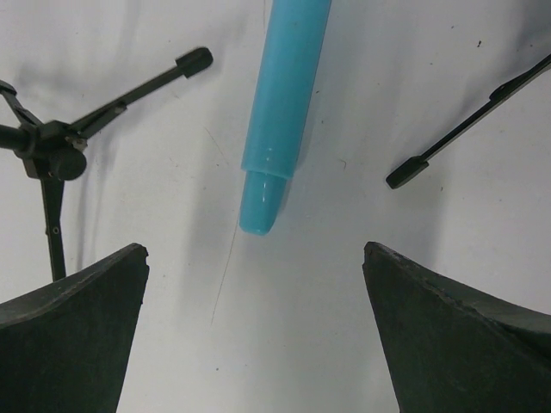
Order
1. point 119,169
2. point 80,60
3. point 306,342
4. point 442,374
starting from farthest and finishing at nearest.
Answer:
point 80,60 → point 119,169 → point 306,342 → point 442,374

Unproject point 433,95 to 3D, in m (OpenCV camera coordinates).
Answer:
(0.089, -0.063, 0.214)

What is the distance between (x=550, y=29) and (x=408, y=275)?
0.586ft

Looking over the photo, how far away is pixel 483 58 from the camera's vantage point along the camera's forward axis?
208mm

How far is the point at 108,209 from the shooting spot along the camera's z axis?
27.6 cm

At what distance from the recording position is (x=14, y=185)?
309mm

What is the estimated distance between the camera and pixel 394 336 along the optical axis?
119 millimetres

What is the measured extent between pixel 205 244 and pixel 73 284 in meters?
0.15

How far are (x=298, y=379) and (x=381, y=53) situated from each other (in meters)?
0.20

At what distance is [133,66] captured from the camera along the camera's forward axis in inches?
11.10

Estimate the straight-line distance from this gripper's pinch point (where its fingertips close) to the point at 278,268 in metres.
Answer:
0.09

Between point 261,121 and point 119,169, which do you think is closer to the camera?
point 261,121

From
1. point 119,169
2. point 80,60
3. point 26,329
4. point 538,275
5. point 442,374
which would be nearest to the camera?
point 26,329

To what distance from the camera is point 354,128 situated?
225mm

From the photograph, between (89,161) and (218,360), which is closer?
(218,360)

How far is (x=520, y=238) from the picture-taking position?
195 mm

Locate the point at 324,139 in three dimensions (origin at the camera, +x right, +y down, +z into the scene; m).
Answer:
(0.029, -0.041, 0.230)

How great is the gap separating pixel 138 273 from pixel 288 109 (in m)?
0.12

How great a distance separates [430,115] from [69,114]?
0.896ft

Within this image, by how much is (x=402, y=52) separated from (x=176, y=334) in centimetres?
22.9

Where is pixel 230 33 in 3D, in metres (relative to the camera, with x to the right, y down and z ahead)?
(-0.032, -0.121, 0.258)

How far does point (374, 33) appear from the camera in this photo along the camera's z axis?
228mm

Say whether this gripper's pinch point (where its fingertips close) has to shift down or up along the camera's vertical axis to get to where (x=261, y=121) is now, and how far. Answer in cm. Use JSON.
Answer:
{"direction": "up", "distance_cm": 6.6}

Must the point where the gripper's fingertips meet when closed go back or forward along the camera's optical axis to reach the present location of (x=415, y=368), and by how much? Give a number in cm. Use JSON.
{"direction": "back", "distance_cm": 4.5}

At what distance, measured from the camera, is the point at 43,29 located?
31.7 centimetres

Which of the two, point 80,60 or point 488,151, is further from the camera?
point 80,60

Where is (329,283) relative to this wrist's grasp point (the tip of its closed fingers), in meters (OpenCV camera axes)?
(0.040, 0.028, 0.072)
